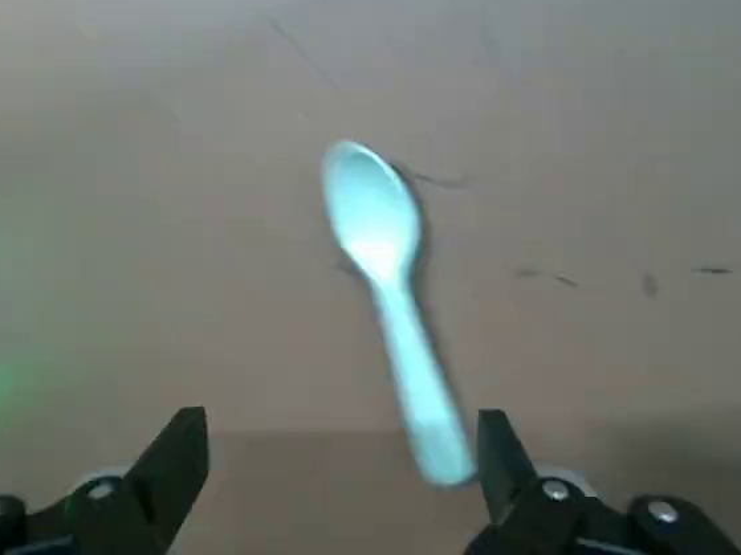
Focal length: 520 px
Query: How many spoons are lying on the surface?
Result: There is one spoon.
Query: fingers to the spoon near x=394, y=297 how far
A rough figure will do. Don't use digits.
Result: Sixty-nine millimetres.
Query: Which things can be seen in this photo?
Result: A pale blue-green spoon on a brownish surface with dark marks, and two black gripper fingers are in view.
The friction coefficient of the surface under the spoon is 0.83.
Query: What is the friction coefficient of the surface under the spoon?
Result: 0.83
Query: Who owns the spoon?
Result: Can't tell from the photo.
